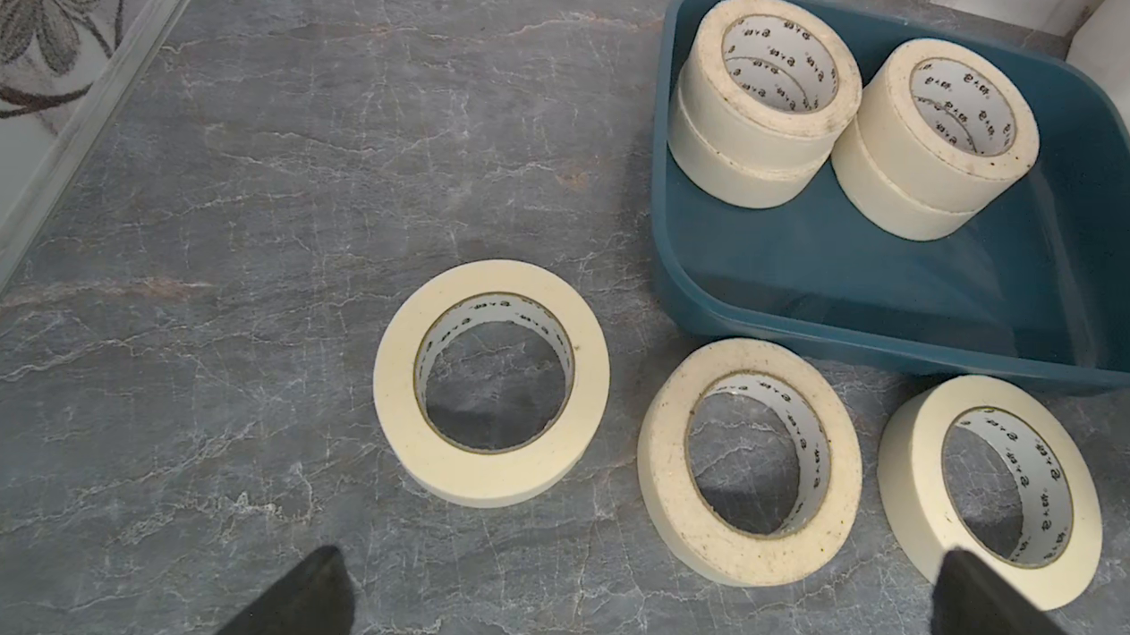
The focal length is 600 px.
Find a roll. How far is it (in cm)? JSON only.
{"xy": [492, 291], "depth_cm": 32.2}
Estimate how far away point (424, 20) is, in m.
0.448
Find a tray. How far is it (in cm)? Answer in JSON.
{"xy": [1047, 299], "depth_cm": 44.1}
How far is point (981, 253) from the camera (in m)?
0.448
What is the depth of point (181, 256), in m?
0.333
